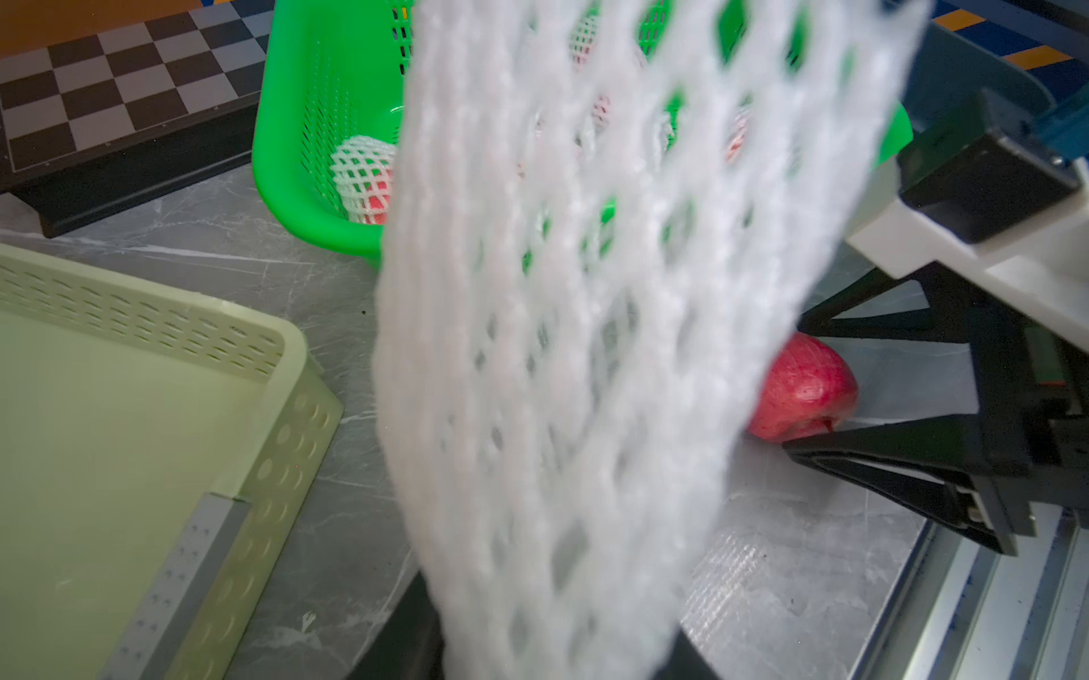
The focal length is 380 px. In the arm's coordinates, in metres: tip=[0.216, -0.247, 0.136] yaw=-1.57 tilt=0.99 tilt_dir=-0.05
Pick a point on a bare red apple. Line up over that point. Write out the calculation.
Bare red apple: at (811, 388)
Going straight down, the gripper lands at: (515, 559)
Gap right in the picture ≈ 0.145 m
Gap up in the picture ≈ 0.069 m
Picture right, in the arm's axes = (cos(yaw), sin(yaw)) = (cos(-1.57), sin(-1.57)) = (0.001, -1.000)
Picture up, in the arm's axes = (-sin(yaw), cos(yaw)) = (1.000, 0.001)
Move = gap right * picture right + gap up * picture up = 0.145 * (0.001, -1.000) + 0.069 * (1.000, 0.001) = (0.069, -0.145) m
Goal = tip + move = (0.216, -0.247) + (0.069, -0.145) = (0.285, -0.392) m
Length of the move = sqrt(0.069^2 + (-0.145)^2) = 0.161 m
Lined up before the move (within 0.02 m)? 0.161 >= 0.02, so no
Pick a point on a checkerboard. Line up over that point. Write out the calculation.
Checkerboard: at (96, 93)
Going straight down, the gripper lands at: (515, 559)
Gap right in the picture ≈ -0.324 m
Gap up in the picture ≈ 0.290 m
Picture right, in the arm's axes = (cos(yaw), sin(yaw)) = (cos(-1.57), sin(-1.57)) = (0.001, -1.000)
Picture up, in the arm's axes = (-sin(yaw), cos(yaw)) = (1.000, 0.001)
Move = gap right * picture right + gap up * picture up = -0.324 * (0.001, -1.000) + 0.290 * (1.000, 0.001) = (0.290, 0.324) m
Goal = tip + move = (0.216, -0.247) + (0.290, 0.324) = (0.506, 0.077) m
Length of the move = sqrt(0.290^2 + 0.324^2) = 0.435 m
Lined up before the move (within 0.02 m)? 0.435 >= 0.02, so no
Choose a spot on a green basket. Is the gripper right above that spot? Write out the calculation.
Green basket: at (342, 46)
Going straight down, the gripper lands at: (515, 559)
Gap right in the picture ≈ -0.139 m
Gap up in the picture ≈ 0.317 m
Picture right, in the arm's axes = (cos(yaw), sin(yaw)) = (cos(-1.57), sin(-1.57)) = (0.001, -1.000)
Picture up, in the arm's axes = (-sin(yaw), cos(yaw)) = (1.000, 0.001)
Move = gap right * picture right + gap up * picture up = -0.139 * (0.001, -1.000) + 0.317 * (1.000, 0.001) = (0.317, 0.139) m
Goal = tip + move = (0.216, -0.247) + (0.317, 0.139) = (0.533, -0.108) m
Length of the move = sqrt(0.317^2 + 0.139^2) = 0.346 m
Lined up (within 0.02 m)? 0.346 >= 0.02, so no
